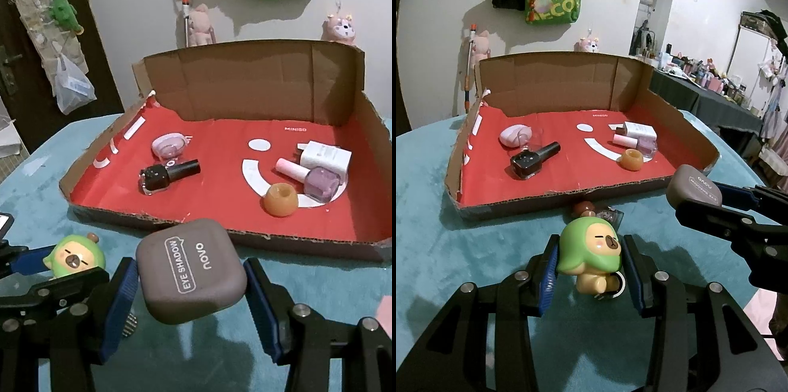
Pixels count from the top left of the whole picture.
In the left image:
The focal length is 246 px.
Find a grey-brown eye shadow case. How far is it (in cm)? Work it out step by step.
Position in the image: (192, 275)
Opposite edges: (141, 286), (238, 255)
Span in pixels = sqrt((238 - 141)**2 + (286 - 255)**2) = 102 px
Actual span ~ 4.8 cm
Depth = focal length * actual span / span in pixels = 246 * 4.8 / 102 = 11.6 cm
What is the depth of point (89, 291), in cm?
14.1
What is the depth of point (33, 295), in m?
0.108
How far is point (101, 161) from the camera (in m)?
0.330
